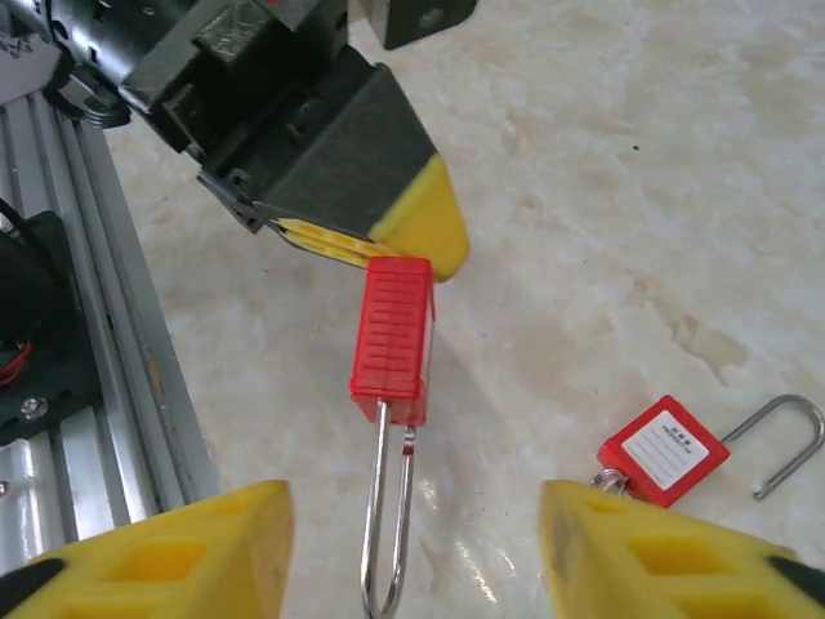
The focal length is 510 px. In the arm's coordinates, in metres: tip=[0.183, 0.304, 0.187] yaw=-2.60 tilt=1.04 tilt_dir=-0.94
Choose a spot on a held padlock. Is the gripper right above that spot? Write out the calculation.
Held padlock: pixel (393, 343)
Where the gripper would land: (473, 592)
Error right in the picture ≈ -0.010 m
Error up in the picture ≈ 0.051 m
Picture right, in the arm's axes = (cos(yaw), sin(yaw)) = (cos(-2.60), sin(-2.60)) = (-0.857, -0.516)
Picture up, in the arm's axes = (-sin(yaw), cos(yaw)) = (0.516, -0.857)
Move = error right · picture right + error up · picture up = -0.010 · (-0.857, -0.516) + 0.051 · (0.516, -0.857) = (0.035, -0.039) m
Target = tip + move = (0.183, 0.304) + (0.035, -0.039) = (0.218, 0.265) m
Distance to move = √(0.035² + (-0.039)²) = 0.052 m
Lined up (within 0.02 m)? 0.052 ≥ 0.02, so no
